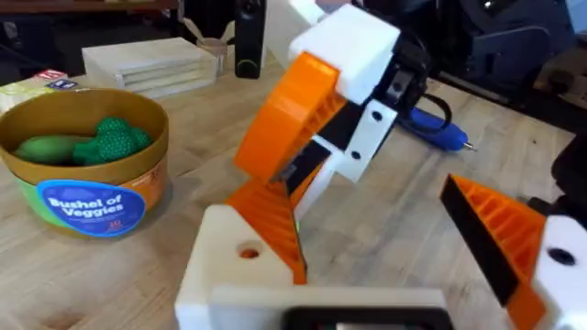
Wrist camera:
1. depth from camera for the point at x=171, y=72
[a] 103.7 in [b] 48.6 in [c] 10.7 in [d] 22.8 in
[d] 22.8 in
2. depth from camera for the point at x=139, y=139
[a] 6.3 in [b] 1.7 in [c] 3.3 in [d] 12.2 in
[d] 12.2 in
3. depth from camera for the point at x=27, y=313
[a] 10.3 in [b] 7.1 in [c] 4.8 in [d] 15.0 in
[a] 10.3 in
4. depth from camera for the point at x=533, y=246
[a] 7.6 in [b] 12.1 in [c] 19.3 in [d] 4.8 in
[d] 4.8 in
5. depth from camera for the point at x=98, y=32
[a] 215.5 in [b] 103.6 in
[b] 103.6 in
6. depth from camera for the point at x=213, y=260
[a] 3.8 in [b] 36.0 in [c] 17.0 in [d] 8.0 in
[a] 3.8 in
